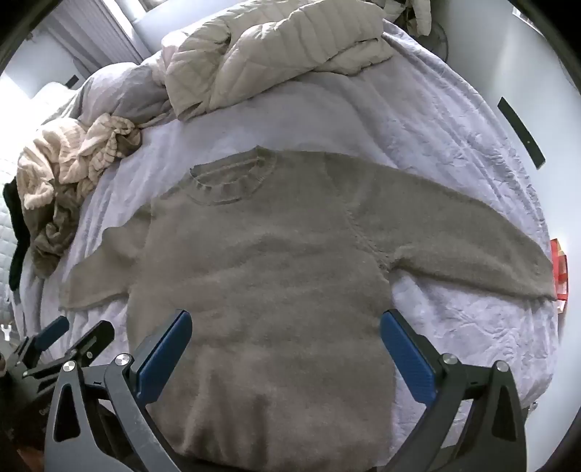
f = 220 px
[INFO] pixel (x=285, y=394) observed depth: 23.7 cm
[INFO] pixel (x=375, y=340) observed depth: 23.6 cm
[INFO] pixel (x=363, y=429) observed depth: 19.6 cm
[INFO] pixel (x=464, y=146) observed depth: 26.1 cm
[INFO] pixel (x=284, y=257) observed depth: 30.1 cm
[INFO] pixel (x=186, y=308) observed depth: 30.4 cm
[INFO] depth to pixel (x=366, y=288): 26.0 cm
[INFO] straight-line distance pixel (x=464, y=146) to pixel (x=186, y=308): 52.7 cm
